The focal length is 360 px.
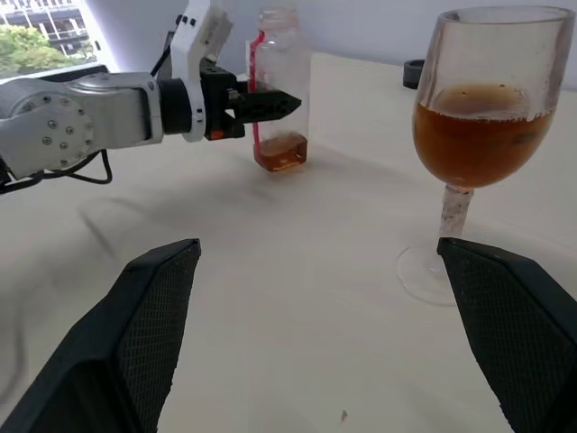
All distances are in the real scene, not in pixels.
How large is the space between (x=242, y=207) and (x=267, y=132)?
0.084m

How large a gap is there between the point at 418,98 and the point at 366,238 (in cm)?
14.6

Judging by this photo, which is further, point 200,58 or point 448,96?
point 200,58

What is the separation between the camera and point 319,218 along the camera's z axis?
1.155 ft

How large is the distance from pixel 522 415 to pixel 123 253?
0.337m

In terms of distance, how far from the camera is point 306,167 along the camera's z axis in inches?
17.22

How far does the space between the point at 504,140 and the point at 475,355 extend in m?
0.137

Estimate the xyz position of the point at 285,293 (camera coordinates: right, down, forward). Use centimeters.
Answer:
(0.4, 5.9, 27.4)

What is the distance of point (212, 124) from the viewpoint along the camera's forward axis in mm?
331

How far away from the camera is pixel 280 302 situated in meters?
0.268

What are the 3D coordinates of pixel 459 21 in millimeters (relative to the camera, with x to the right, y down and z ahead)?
(87, -95, 169)

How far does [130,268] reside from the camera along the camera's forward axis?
75 mm

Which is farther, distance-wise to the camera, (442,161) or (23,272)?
(23,272)

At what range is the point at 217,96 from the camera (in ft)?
1.060

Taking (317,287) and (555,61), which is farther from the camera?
(317,287)

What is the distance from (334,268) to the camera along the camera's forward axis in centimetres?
29.1

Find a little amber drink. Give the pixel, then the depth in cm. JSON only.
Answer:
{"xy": [279, 152], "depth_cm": 39.3}

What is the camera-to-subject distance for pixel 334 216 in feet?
1.160
